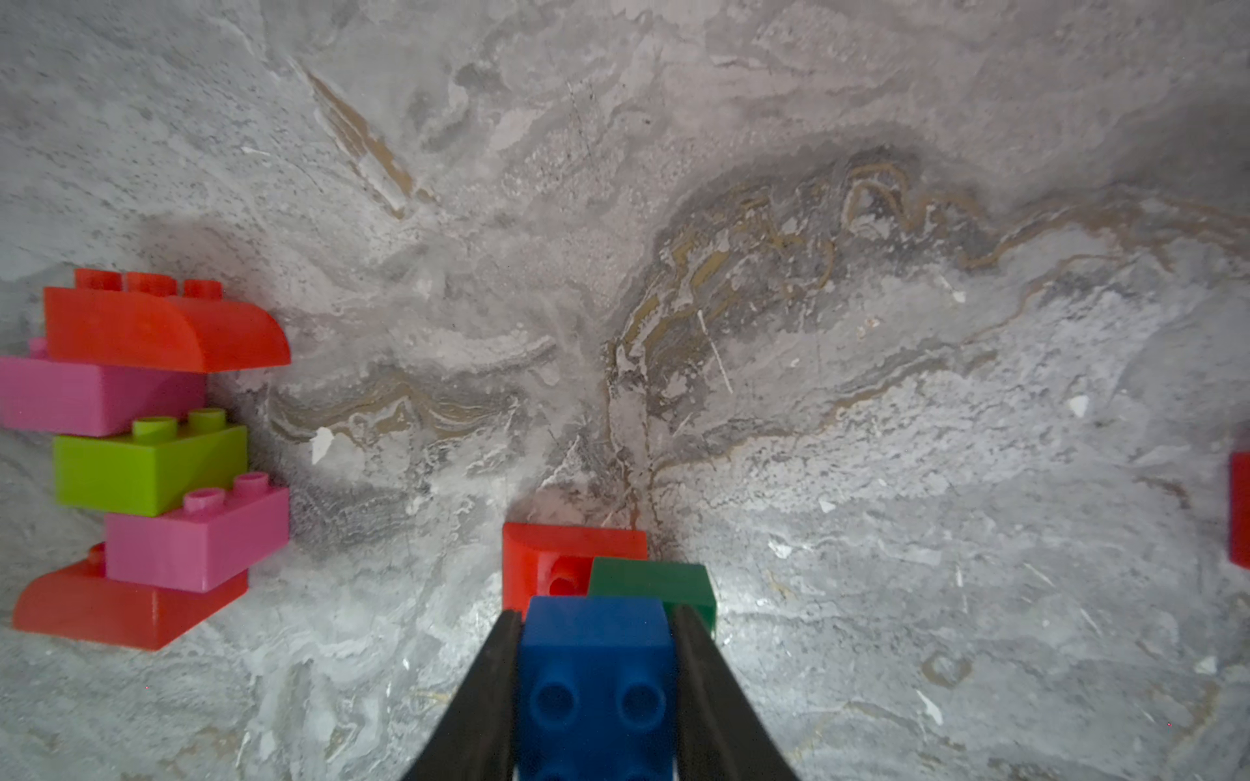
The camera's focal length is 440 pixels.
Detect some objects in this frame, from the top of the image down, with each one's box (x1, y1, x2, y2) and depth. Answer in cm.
1. red toy block: [44, 269, 290, 373], 12.1 cm
2. lime green toy block: [53, 409, 248, 517], 12.4 cm
3. pink toy block: [105, 472, 289, 593], 12.9 cm
4. red toy block: [502, 523, 648, 616], 13.0 cm
5. green toy block: [588, 558, 716, 633], 11.8 cm

